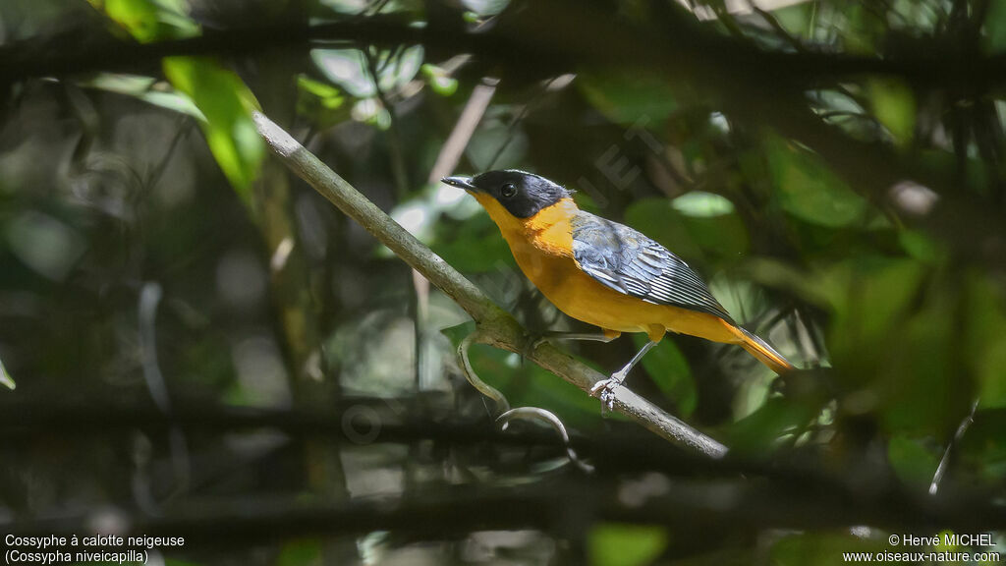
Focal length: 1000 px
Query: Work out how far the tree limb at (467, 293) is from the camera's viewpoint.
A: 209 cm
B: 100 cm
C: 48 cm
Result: C: 48 cm
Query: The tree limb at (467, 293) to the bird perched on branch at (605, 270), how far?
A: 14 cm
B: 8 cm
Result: B: 8 cm
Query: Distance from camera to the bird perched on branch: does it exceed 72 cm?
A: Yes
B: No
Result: B: No
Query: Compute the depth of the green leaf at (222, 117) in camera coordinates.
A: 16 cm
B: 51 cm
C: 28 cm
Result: B: 51 cm
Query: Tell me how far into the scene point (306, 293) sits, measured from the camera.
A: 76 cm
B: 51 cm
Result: A: 76 cm
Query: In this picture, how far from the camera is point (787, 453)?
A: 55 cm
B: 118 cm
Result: A: 55 cm
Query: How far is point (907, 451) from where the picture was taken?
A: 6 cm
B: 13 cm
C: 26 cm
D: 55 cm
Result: D: 55 cm
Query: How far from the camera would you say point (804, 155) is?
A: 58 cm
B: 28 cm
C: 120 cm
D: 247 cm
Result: A: 58 cm
